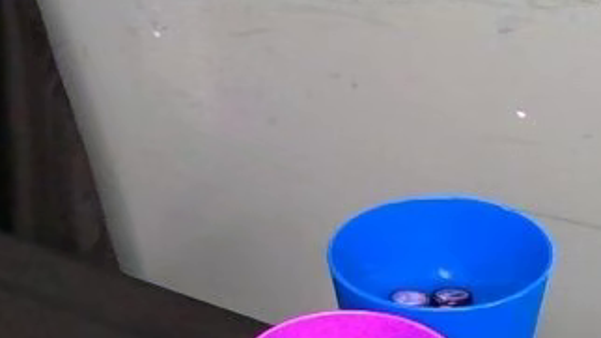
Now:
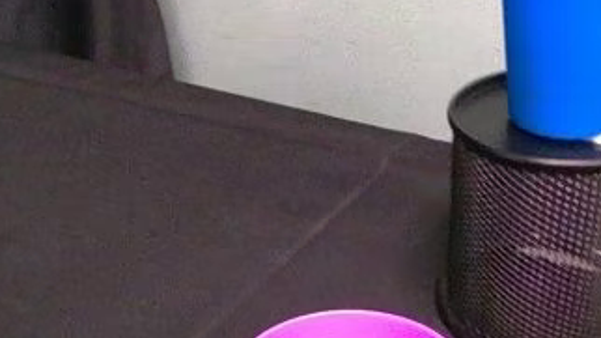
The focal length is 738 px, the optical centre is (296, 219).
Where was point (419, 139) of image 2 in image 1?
out of view
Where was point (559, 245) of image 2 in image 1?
out of view
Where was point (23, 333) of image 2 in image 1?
out of view
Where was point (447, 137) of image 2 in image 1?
hidden
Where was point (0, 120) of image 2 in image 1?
out of view
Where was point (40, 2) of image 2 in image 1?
out of view
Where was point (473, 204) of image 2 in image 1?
out of view
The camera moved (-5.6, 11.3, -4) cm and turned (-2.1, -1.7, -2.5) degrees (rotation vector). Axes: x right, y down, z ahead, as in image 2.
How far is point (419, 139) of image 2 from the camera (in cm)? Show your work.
Same point in image 1: out of view, so can't triangulate
Depth: about 48.0 cm
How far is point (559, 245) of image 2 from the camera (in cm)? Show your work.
Same point in image 1: out of view, so can't triangulate
Depth: about 27.1 cm
